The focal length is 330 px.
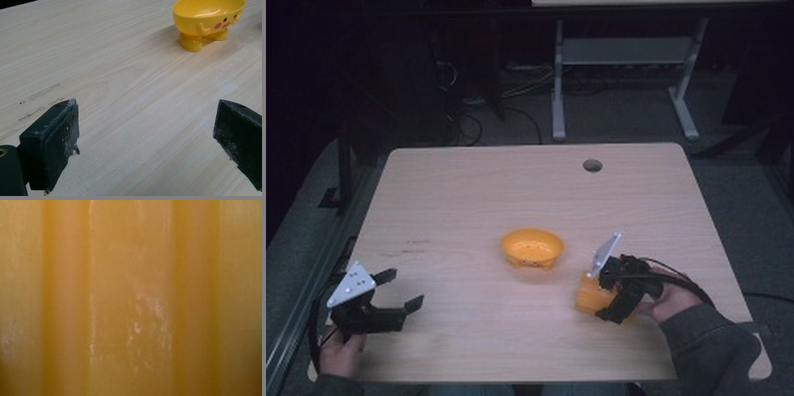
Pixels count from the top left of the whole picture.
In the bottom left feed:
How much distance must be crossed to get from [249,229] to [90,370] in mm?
48

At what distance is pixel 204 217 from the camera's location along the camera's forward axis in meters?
0.08

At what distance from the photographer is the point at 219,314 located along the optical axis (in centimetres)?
7.8

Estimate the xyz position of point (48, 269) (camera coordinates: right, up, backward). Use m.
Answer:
(-0.019, 0.006, -0.073)

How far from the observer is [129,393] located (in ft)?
0.24

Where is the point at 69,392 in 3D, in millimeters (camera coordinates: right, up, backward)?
(-13, -20, -72)

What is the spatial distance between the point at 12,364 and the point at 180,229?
4.8 centimetres

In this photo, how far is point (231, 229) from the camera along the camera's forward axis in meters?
0.08

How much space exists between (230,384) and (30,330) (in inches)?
1.81

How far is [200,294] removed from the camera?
0.255 feet

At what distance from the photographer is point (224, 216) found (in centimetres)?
7.8

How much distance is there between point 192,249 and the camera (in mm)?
78

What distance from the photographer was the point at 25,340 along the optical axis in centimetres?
7.2

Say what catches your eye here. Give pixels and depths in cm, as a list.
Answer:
- block [131,309]: 7.3 cm

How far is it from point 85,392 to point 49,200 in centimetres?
4.3
